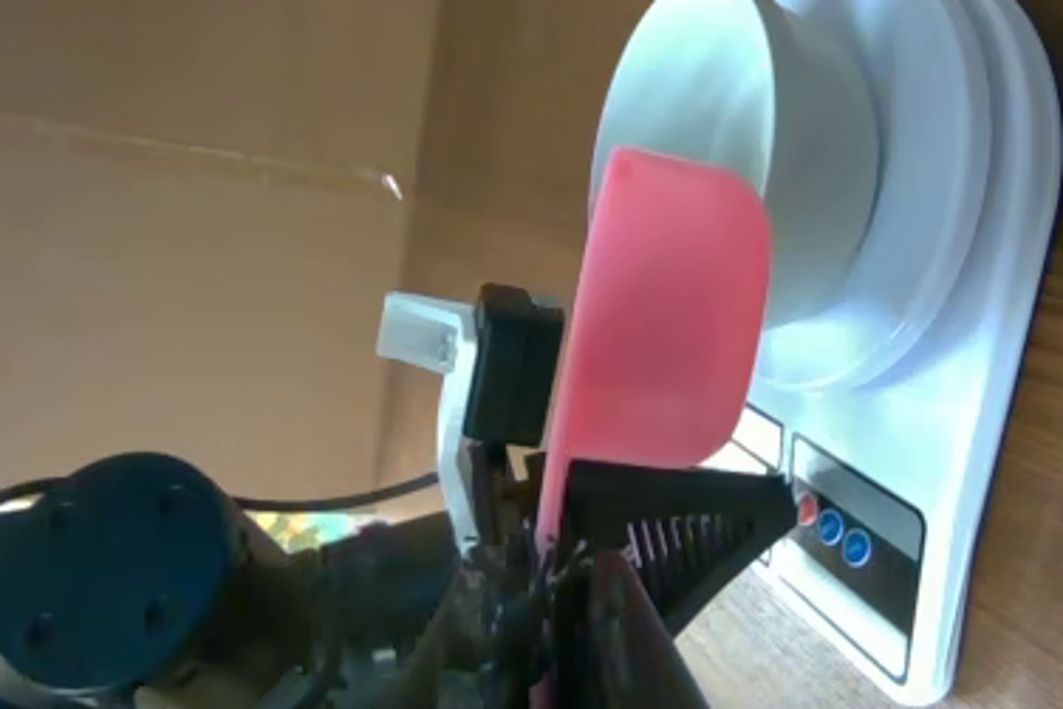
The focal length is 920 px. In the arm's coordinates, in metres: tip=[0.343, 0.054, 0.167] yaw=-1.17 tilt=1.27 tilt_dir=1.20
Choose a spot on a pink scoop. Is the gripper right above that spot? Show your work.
Pink scoop: at (665, 329)
Going straight down, the gripper lands: right of the picture
Error right in the picture ≈ -0.003 m
Error up in the picture ≈ 0.031 m
Picture right, in the arm's axes = (cos(yaw), sin(yaw)) = (cos(-1.17), sin(-1.17)) = (0.390, -0.921)
Picture up, in the arm's axes = (-sin(yaw), cos(yaw)) = (0.921, 0.390)
Move = error right × picture right + error up × picture up = -0.003 × (0.390, -0.921) + 0.031 × (0.921, 0.390) = (0.027, 0.015) m
New position = tip + move = (0.343, 0.054) + (0.027, 0.015) = (0.370, 0.069) m
Length of the move = √(0.027² + 0.015²) = 0.031 m
Lined up (within 0.02 m)? 0.031 ≥ 0.02, so no
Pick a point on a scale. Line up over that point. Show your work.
Scale: at (872, 422)
Going straight down, the gripper lands: right of the picture
Error right in the picture ≈ -0.130 m
Error up in the picture ≈ 0.042 m
Picture right, in the arm's axes = (cos(yaw), sin(yaw)) = (cos(-1.17), sin(-1.17)) = (0.390, -0.921)
Picture up, in the arm's axes = (-sin(yaw), cos(yaw)) = (0.921, 0.390)
Move = error right × picture right + error up × picture up = -0.130 × (0.390, -0.921) + 0.042 × (0.921, 0.390) = (-0.012, 0.136) m
New position = tip + move = (0.343, 0.054) + (-0.012, 0.136) = (0.331, 0.190) m
Length of the move = √((-0.012)² + 0.136²) = 0.137 m
Lined up before the move (within 0.02 m)? 0.137 ≥ 0.02, so no
